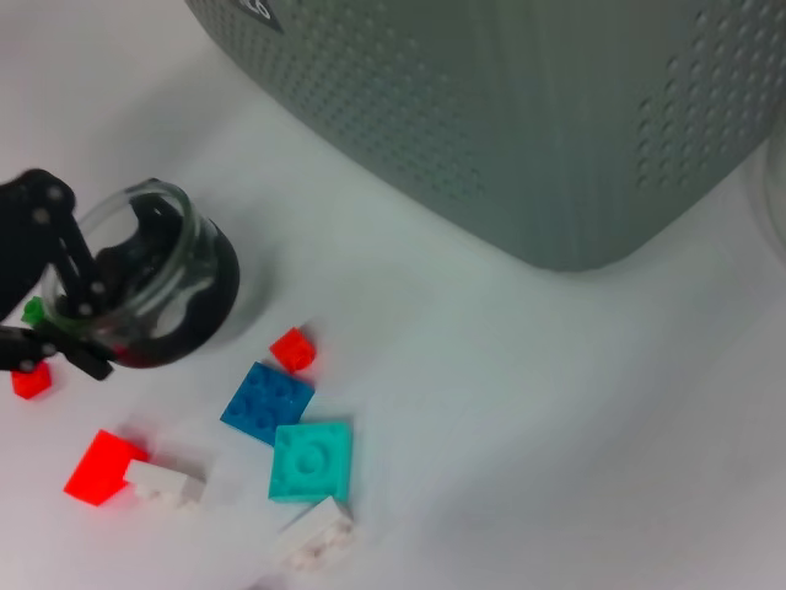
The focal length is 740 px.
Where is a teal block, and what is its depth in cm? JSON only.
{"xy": [312, 455], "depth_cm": 31.5}
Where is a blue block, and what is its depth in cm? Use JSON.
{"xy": [272, 398], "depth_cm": 33.4}
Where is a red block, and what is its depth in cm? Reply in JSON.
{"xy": [96, 479], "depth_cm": 33.8}
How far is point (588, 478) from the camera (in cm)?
28.6
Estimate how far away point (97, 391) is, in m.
0.379
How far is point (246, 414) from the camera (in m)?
0.333
